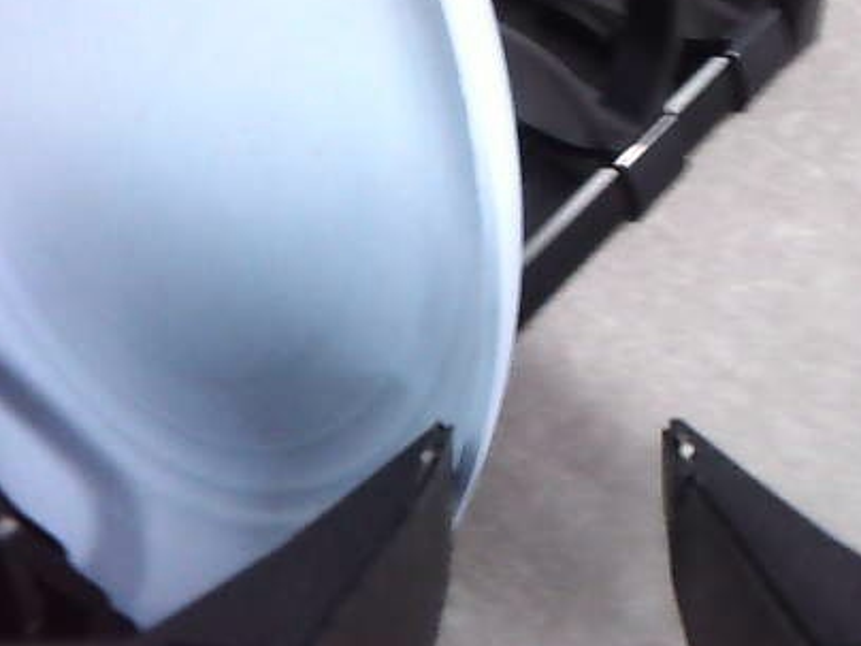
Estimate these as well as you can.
* **the blue plate @ x=184, y=154 distance along gripper axis:** 1.8 inches
* **lateral correction for the blue plate @ x=184, y=154:** Left 2.4 inches
